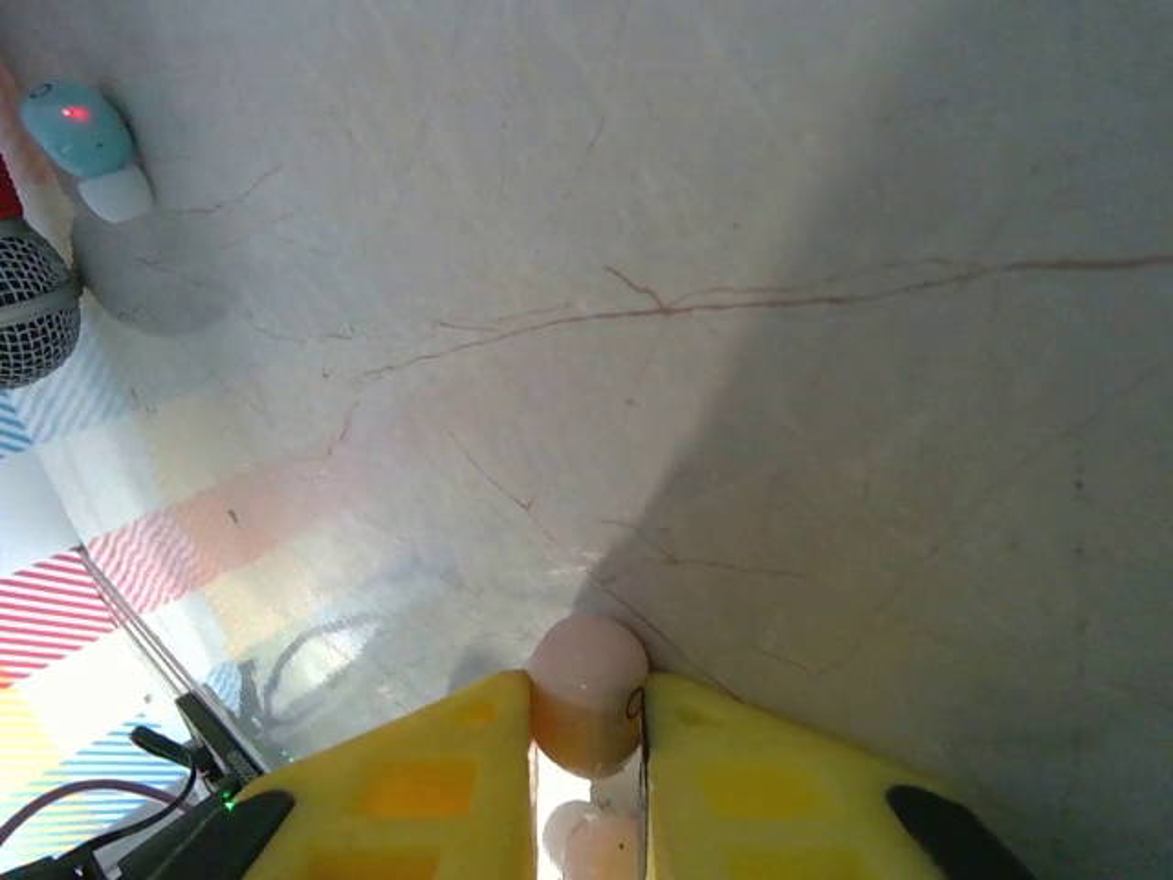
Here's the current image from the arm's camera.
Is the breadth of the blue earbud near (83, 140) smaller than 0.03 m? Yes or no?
yes
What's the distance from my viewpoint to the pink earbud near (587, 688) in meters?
0.085
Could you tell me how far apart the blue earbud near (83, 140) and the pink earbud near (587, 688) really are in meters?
0.136
